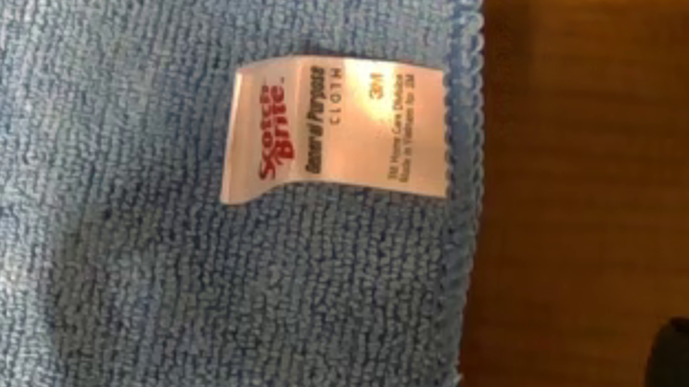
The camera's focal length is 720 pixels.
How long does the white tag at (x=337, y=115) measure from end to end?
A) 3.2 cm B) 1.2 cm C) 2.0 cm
A
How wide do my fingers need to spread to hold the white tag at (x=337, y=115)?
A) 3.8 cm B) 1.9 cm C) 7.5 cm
B
